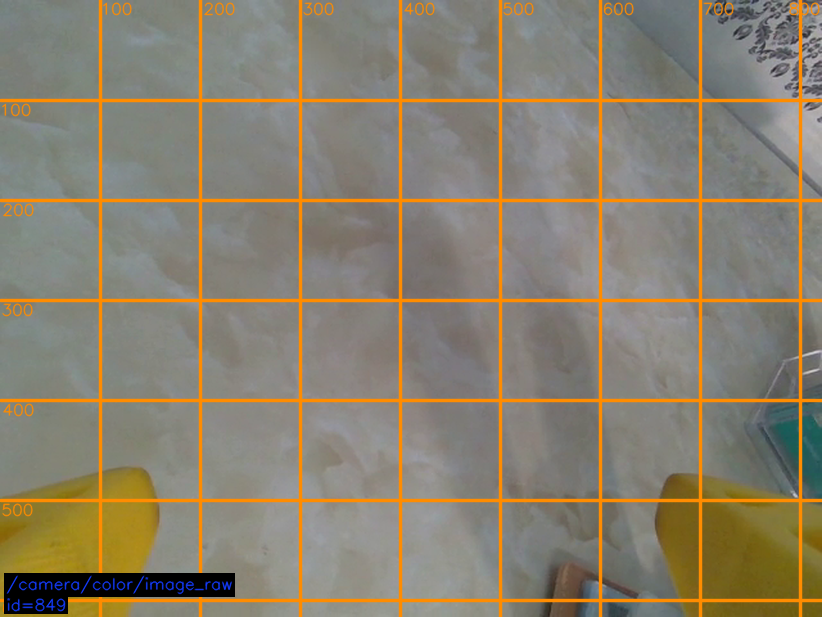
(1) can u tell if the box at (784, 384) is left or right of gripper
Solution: Right
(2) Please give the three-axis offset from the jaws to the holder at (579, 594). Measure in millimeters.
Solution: 83 mm right; 152 mm down; 86 mm forward
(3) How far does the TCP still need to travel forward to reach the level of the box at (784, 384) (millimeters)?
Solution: 262 mm
